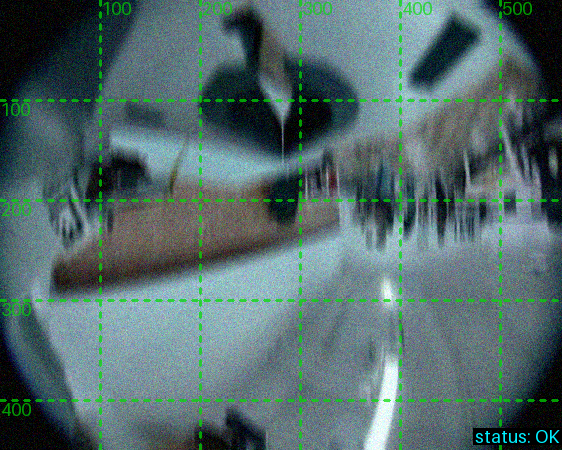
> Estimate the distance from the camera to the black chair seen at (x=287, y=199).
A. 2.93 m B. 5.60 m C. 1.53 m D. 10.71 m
C
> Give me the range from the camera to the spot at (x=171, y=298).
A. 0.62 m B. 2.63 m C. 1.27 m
A
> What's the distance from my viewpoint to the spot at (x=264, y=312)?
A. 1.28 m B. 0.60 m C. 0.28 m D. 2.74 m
A
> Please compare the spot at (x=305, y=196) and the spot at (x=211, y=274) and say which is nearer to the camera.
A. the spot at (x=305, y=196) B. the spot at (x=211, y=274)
B
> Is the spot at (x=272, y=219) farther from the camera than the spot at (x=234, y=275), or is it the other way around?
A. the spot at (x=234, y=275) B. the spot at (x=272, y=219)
B
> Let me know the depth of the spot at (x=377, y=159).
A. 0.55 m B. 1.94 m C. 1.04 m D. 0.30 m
B
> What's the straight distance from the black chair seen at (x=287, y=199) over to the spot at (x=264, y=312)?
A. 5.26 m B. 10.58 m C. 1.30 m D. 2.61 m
C
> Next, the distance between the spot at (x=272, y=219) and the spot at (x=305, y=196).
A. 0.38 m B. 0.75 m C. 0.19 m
B
